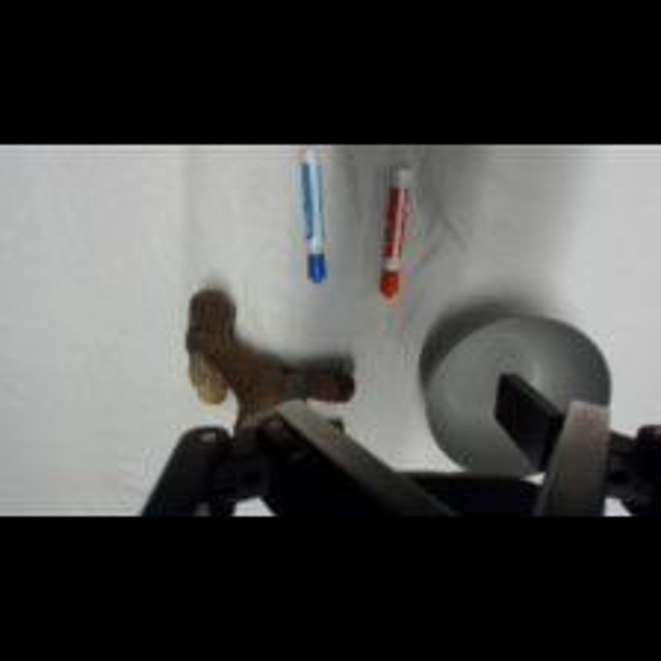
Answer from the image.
range to the point at (42, 243):
37.5 cm
range to the point at (473, 340):
38.7 cm
range to the point at (331, 343):
39.9 cm
range to the point at (122, 331):
40.1 cm
range to the point at (500, 435):
41.0 cm
range to the point at (482, 196):
35.3 cm
Euclidean the point at (149, 402)–the point at (42, 243):
20.4 cm
